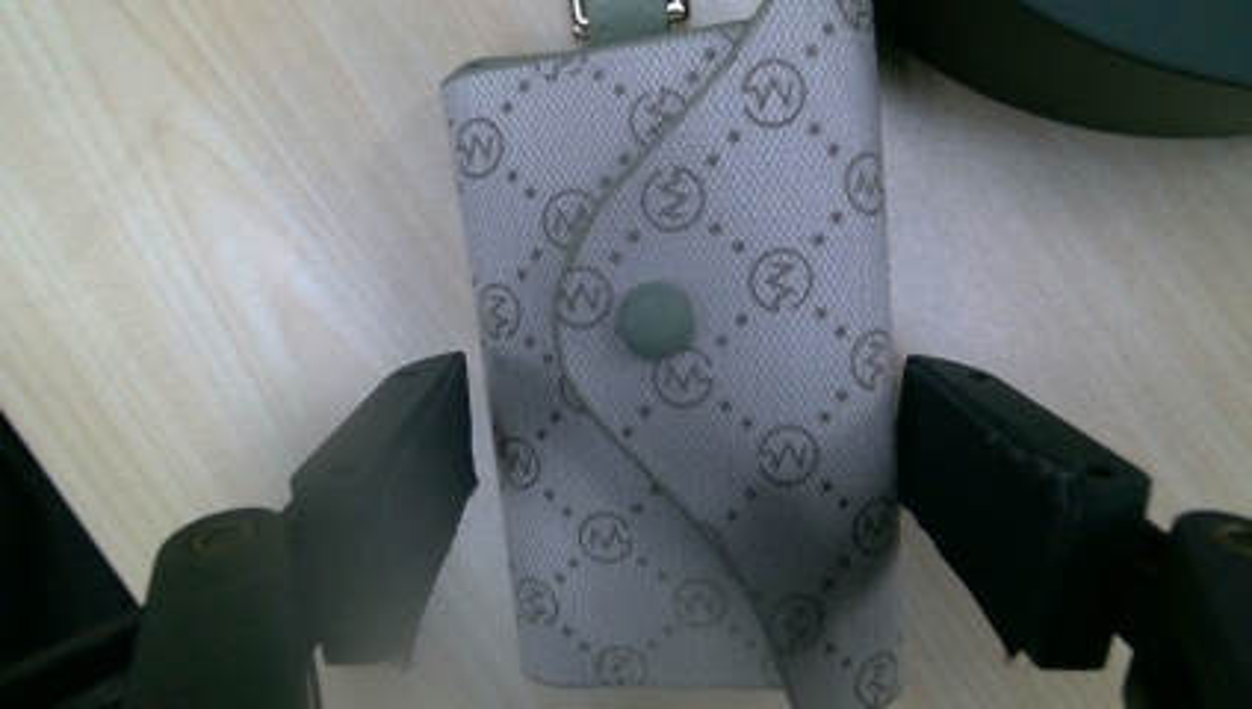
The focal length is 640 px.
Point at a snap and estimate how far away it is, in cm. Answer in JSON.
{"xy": [651, 323], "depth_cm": 8.9}
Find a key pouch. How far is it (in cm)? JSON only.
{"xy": [695, 355], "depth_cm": 9.0}
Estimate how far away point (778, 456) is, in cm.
9.0
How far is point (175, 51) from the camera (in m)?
0.123
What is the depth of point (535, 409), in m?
0.101
